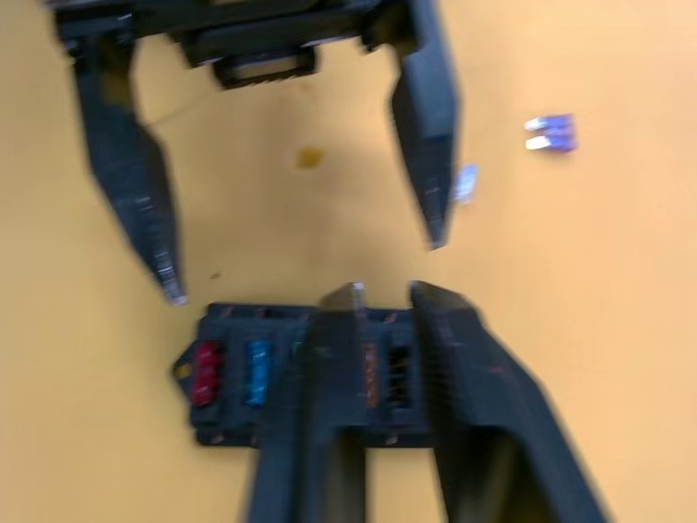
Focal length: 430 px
The 3D distance between pixel (444, 235) and pixel (84, 64) comes to 10.8 centimetres.
The extra depth of the purple fuse at (550, 133) over pixel (88, 75) is 9.3 centimetres.
Pixel (84, 64) lies at roughly 11.1 centimetres from the camera.
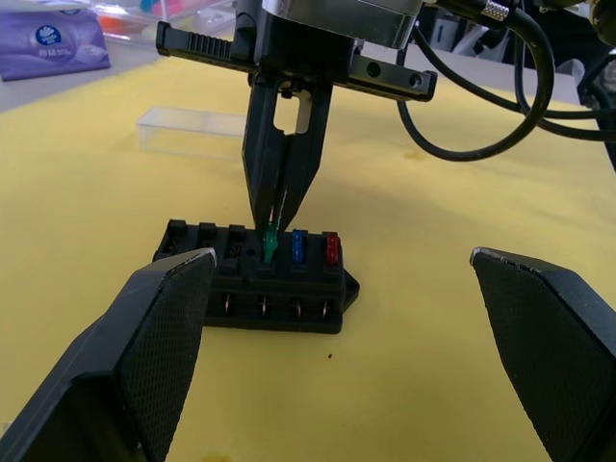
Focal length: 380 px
The 3D distance between pixel (237, 318) and the green fuse at (270, 242) comes to 4.0 centimetres.
The extra depth of the green fuse at (270, 242) over pixel (265, 68) is 2.5 centimetres.
Pixel (593, 408) lies at roughly 6.0 centimetres from the camera.
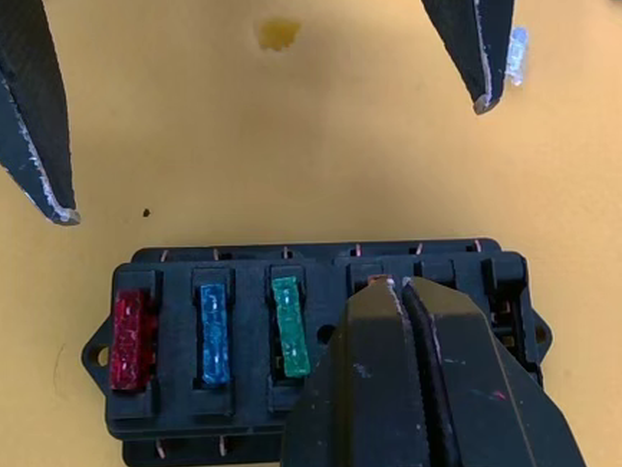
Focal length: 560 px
The 3D distance between pixel (174, 292) and pixel (369, 53) comes to 9.1 centimetres.
Pixel (174, 292) lies at roughly 12.3 centimetres from the camera.
